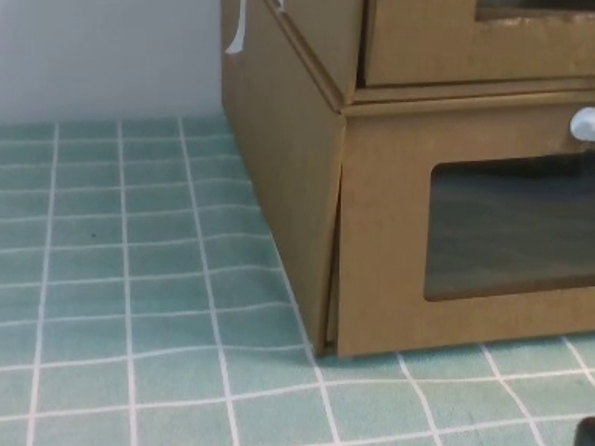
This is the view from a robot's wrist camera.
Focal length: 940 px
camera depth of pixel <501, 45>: 16.6 inches
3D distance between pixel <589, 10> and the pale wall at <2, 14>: 17.4 inches
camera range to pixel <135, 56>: 28.9 inches
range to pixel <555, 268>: 19.3 inches
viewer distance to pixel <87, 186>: 25.5 inches
